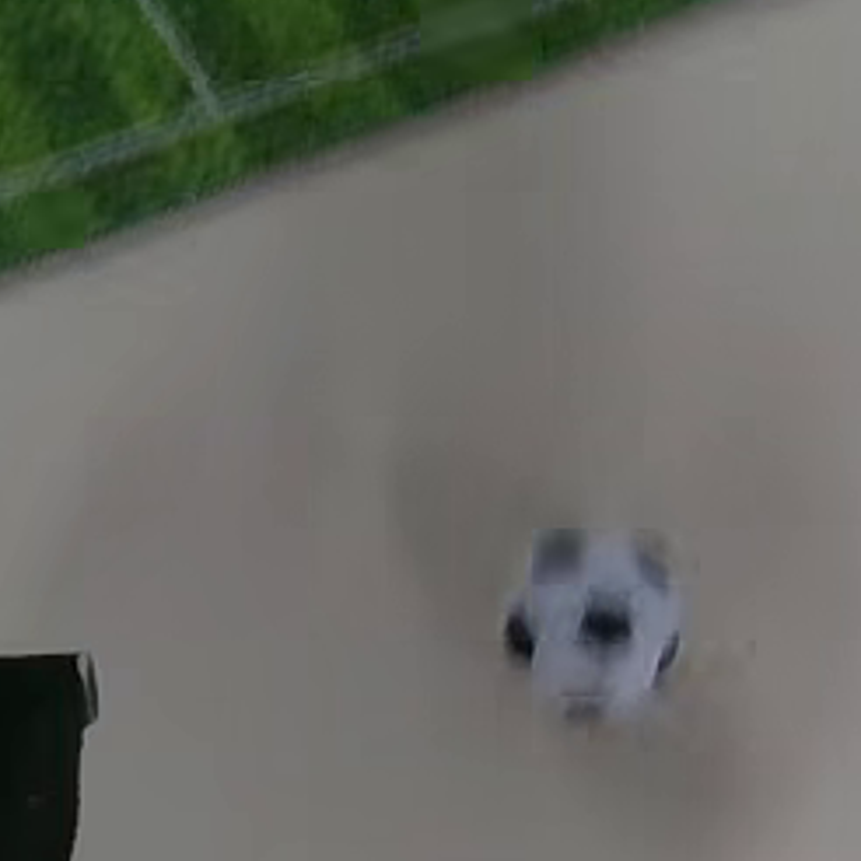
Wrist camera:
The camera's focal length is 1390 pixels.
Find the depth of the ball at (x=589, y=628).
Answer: ~16.2 centimetres
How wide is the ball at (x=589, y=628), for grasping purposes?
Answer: ~2.1 centimetres
